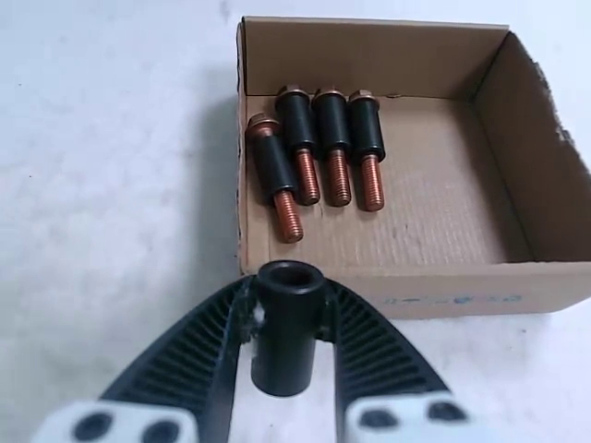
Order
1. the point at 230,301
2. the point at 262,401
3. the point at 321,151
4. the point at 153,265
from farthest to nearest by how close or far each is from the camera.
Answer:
the point at 321,151 → the point at 153,265 → the point at 262,401 → the point at 230,301

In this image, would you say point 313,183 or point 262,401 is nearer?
point 262,401

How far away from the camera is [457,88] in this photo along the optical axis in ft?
0.853

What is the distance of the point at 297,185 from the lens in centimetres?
21.3

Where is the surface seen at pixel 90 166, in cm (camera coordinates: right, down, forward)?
(-11.3, -2.9, 22.2)

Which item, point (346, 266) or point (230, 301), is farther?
point (346, 266)

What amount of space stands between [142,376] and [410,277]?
3.84 inches

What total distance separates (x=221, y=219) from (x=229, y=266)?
27 mm

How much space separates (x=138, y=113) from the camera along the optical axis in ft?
0.798

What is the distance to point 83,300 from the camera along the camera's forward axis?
0.610 feet

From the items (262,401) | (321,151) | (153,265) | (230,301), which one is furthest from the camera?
(321,151)

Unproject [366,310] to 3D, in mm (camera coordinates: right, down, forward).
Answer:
(17, 24, 113)

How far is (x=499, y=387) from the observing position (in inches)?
7.09

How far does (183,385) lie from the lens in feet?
0.278

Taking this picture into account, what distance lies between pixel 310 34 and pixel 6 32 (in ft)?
0.677

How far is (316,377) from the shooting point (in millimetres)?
178

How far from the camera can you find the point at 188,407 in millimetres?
79

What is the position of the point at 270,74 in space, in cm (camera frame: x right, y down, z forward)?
(-2.0, -8.5, 24.0)

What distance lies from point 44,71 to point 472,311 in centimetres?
27.7

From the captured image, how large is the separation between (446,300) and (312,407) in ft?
0.233

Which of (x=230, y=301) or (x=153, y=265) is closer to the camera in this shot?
(x=230, y=301)

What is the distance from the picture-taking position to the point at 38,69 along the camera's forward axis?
25.5 centimetres

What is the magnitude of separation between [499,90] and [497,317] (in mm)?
132
